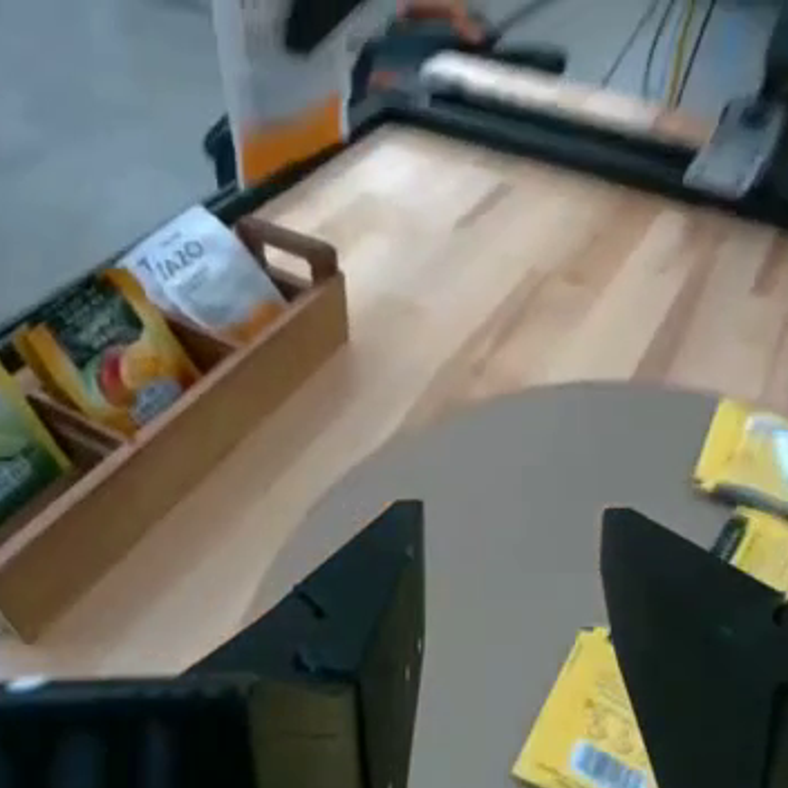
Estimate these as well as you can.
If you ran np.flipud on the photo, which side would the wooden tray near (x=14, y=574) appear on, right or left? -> left
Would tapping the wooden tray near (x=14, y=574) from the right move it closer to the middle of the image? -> no
